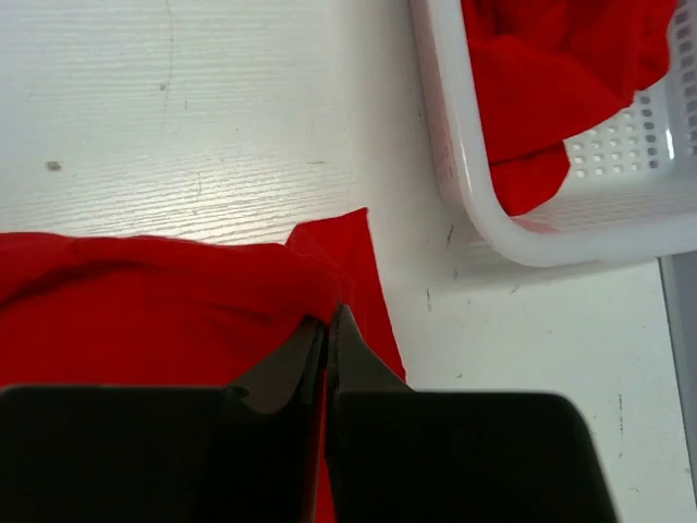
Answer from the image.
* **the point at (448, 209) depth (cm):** 27.9
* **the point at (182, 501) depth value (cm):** 2.9
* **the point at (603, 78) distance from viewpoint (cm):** 21.0
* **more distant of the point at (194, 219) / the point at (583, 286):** point at (583, 286)
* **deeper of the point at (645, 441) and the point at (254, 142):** point at (645, 441)
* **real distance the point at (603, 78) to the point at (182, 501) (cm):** 25.4
